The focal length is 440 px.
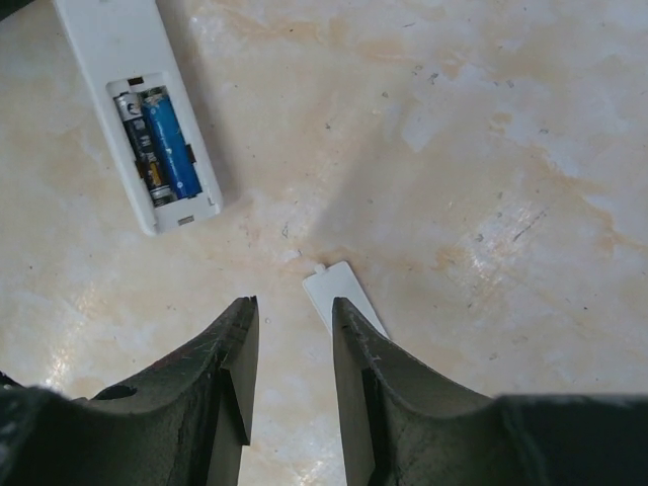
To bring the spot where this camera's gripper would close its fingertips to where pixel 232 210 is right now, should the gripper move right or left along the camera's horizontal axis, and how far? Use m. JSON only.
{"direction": "left", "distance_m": 0.032}

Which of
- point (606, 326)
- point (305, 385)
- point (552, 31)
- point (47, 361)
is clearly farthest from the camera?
point (47, 361)

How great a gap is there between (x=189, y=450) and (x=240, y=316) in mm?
58

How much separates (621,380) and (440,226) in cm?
10.2

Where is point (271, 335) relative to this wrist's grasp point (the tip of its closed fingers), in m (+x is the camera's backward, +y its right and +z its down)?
(-0.066, -0.015, 0.024)

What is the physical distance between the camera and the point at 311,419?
223 mm

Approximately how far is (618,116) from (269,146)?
13.4 centimetres

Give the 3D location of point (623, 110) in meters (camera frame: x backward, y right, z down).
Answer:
(-0.164, 0.109, -0.048)

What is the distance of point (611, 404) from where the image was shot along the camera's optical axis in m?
0.034

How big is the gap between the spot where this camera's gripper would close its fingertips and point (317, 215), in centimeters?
5.8

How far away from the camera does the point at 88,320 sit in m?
0.232

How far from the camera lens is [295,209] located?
19.6 centimetres

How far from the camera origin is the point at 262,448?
233mm

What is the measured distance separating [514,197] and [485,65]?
0.053 metres

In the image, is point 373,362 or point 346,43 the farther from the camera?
point 346,43

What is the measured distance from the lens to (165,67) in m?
0.177

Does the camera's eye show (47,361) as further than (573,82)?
Yes

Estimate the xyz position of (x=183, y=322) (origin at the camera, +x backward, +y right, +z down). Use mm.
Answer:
(-221, -72, 41)

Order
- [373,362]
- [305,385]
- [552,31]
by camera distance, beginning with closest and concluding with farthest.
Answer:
[373,362] < [552,31] < [305,385]

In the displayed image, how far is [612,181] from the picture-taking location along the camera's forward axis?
6.74 inches

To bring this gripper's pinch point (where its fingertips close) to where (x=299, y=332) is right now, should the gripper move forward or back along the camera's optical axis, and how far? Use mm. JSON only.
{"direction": "forward", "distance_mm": 63}

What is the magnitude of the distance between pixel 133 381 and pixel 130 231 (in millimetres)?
151

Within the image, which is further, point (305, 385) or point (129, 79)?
point (305, 385)

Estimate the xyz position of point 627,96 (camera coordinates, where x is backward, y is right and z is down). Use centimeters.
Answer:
(-16.3, 11.0, -5.3)

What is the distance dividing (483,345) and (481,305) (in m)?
0.019

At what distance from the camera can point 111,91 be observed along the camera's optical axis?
17.1 cm

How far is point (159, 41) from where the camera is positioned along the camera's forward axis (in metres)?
0.176
